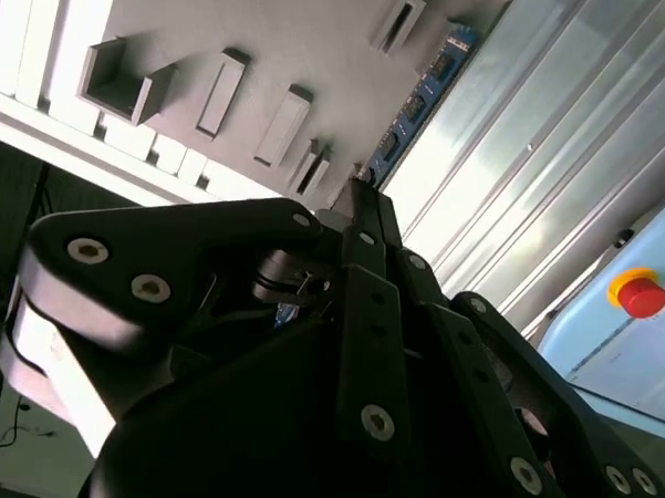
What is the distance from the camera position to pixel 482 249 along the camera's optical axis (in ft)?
1.190

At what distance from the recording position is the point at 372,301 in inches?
3.64

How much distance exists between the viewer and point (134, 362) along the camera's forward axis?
7.2 cm

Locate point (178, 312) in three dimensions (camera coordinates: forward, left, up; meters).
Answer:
(0.071, 0.025, -0.010)

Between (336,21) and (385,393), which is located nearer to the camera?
(385,393)

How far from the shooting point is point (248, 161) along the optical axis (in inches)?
12.53

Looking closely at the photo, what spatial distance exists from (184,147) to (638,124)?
1.074ft

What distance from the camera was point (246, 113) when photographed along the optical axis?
11.81 inches

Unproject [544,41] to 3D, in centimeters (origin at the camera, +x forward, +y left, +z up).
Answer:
(27.8, -13.8, 13.4)

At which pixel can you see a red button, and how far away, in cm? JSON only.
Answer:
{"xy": [642, 293], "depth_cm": 30.9}

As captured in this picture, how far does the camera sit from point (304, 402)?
7.1cm

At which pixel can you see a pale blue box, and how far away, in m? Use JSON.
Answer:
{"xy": [634, 358], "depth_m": 0.375}

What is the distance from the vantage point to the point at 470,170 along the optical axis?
32.6 cm

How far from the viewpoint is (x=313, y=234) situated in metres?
0.114

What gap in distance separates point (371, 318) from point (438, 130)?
0.252 meters

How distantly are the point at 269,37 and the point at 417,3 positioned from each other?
9.3cm

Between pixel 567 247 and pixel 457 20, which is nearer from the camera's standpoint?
pixel 457 20

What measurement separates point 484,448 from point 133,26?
0.305 meters

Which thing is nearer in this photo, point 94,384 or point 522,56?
point 94,384
